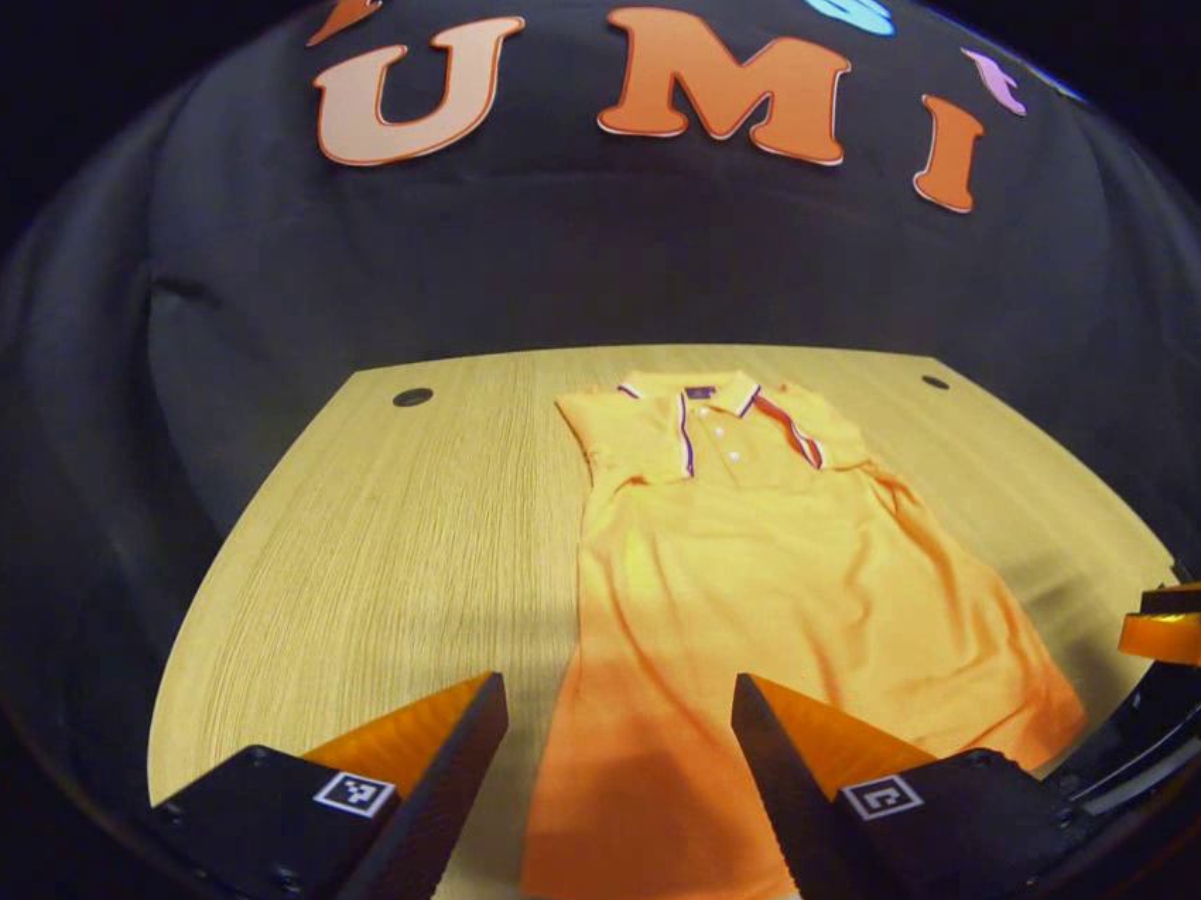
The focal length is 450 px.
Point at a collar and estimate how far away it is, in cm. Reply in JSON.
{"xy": [649, 385], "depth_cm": 54.0}
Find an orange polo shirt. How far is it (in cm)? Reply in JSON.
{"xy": [773, 568], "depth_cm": 31.8}
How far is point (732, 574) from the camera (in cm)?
31.4
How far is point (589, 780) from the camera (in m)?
0.195
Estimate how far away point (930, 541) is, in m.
0.320
